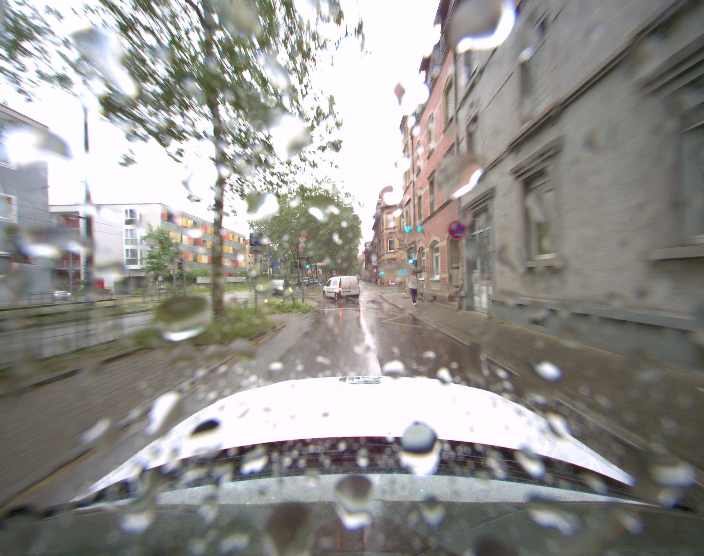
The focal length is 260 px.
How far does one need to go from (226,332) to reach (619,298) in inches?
306

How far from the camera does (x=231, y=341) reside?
6.08m

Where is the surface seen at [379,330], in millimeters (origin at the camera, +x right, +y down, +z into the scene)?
(645, 1557, 7732)

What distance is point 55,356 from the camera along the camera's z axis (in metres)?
4.22

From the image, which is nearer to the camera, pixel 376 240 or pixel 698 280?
pixel 698 280

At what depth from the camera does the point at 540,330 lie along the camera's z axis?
608cm

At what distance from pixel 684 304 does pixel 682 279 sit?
317mm

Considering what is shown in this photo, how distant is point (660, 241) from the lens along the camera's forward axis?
3721 millimetres

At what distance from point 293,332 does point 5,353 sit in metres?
5.15

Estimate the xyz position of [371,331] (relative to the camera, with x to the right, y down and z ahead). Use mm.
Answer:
(426, 1560, 7586)

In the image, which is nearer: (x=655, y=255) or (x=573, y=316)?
(x=655, y=255)

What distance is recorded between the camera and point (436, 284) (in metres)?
14.3

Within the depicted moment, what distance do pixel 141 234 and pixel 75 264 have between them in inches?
469

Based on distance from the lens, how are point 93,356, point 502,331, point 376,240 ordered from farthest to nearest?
point 376,240
point 502,331
point 93,356

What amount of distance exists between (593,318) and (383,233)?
114 feet

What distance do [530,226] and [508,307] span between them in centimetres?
228

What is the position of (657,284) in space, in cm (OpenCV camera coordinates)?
(429, 11, 376)

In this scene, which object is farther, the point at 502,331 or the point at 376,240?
the point at 376,240

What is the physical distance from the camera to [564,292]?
545 cm

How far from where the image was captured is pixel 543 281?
19.8 ft

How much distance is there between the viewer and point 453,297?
40.0 feet

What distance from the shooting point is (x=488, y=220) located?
862 centimetres

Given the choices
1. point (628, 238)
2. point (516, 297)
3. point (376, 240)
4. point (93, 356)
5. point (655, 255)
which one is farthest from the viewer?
point (376, 240)
